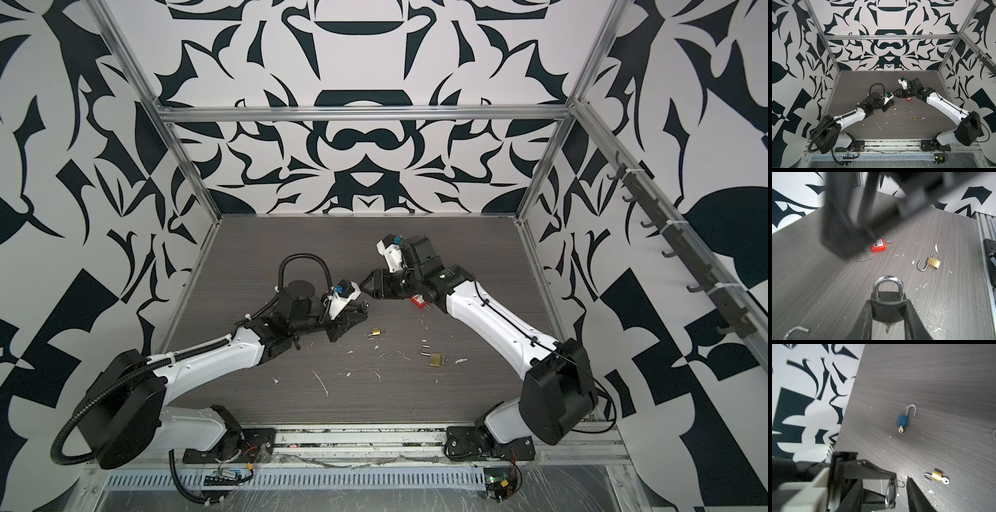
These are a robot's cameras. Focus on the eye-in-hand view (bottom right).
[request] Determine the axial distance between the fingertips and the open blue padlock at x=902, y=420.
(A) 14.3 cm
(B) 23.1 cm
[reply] B
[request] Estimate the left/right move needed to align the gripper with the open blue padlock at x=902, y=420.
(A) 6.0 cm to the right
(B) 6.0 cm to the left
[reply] A
